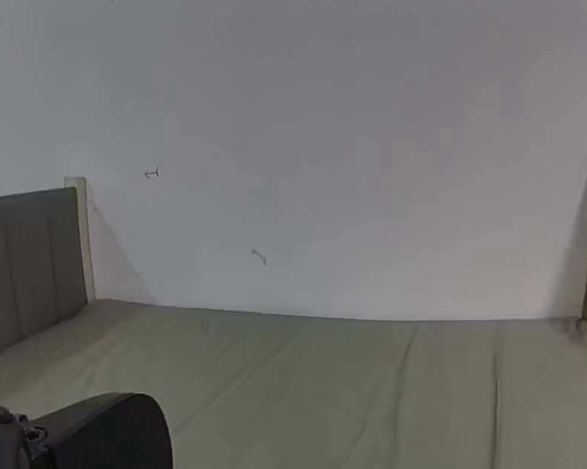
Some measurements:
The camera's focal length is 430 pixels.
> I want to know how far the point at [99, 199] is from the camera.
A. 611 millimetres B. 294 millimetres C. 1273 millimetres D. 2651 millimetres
C
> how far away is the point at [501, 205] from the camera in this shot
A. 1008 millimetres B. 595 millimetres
A
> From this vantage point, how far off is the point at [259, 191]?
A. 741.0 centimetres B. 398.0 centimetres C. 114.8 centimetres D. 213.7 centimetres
C
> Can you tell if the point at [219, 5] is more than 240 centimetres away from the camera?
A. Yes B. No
B
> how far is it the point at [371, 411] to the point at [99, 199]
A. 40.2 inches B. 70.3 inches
A
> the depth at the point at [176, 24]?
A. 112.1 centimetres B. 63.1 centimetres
A
